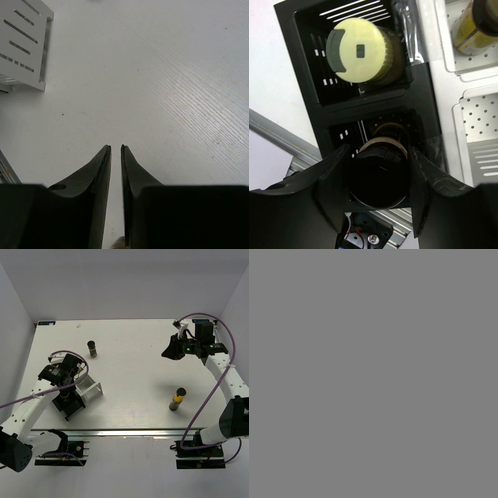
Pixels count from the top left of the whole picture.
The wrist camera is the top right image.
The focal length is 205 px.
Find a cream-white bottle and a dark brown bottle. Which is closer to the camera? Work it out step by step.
Cream-white bottle: at (360, 50), depth ≈ 15.2 cm
Dark brown bottle: at (380, 179), depth ≈ 12.2 cm
Compare the depths: 12.2 < 15.2
Closer to the camera: dark brown bottle
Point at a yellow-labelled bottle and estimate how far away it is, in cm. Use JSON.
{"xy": [486, 23], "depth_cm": 12.7}
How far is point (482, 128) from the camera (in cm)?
25.4
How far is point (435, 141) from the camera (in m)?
0.161
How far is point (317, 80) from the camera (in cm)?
17.4
